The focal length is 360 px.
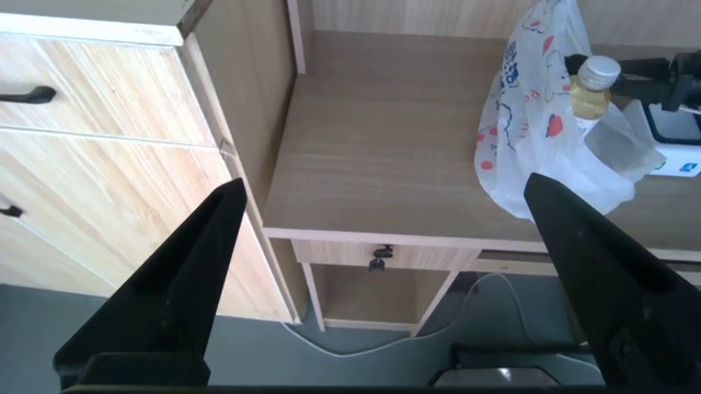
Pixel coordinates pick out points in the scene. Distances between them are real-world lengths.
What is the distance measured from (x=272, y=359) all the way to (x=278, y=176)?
0.704 m

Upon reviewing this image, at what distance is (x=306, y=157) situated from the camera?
0.539 metres

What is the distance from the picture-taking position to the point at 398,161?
1.759ft

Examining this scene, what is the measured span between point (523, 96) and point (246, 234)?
1.462 ft

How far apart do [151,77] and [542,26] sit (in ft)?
1.659

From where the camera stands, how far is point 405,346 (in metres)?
1.050

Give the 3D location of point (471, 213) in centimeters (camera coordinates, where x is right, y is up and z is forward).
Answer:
(16.9, -1.2, 48.6)

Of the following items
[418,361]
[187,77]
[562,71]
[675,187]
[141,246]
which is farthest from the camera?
[418,361]

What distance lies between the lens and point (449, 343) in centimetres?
105.3

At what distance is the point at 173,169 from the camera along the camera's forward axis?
17.82 inches

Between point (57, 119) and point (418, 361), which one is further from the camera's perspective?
point (418, 361)

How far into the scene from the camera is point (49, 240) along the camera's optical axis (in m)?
0.701

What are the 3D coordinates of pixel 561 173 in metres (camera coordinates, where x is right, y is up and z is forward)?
(0.248, 0.036, 0.413)

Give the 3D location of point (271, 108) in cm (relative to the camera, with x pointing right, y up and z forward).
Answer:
(-10.9, 14.3, 54.7)

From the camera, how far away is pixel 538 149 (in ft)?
1.421

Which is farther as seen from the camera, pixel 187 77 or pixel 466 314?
pixel 466 314

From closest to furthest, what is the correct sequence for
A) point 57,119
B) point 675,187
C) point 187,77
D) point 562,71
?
point 187,77 < point 57,119 < point 562,71 < point 675,187

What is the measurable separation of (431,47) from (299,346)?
33.16 inches

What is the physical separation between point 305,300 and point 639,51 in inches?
37.33

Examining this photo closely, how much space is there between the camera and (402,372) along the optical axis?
101.2 cm

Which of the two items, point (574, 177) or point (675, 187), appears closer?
point (574, 177)

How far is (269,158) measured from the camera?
56.4cm

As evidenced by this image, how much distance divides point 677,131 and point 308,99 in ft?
1.768
